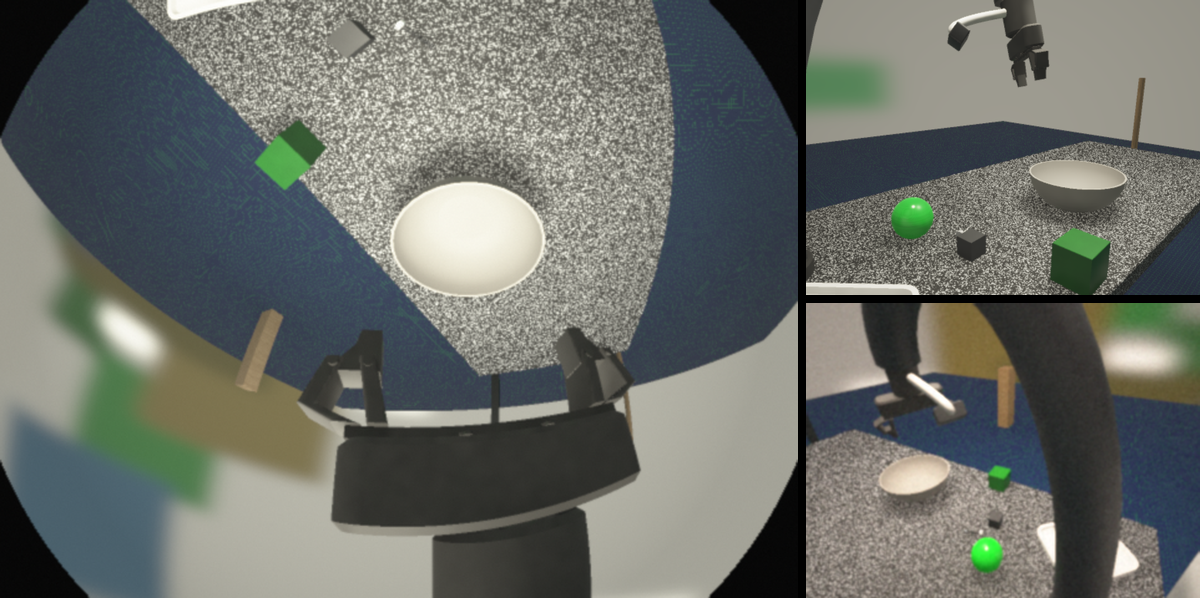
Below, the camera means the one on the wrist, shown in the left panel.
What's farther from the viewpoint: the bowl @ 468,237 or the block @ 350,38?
the bowl
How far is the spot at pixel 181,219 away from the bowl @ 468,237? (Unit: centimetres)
191.6 cm
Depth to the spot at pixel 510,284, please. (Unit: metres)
0.363 m
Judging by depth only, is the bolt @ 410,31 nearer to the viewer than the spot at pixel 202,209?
yes
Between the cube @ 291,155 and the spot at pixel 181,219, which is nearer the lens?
the cube @ 291,155
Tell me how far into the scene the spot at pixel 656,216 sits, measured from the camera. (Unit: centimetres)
26.9 cm
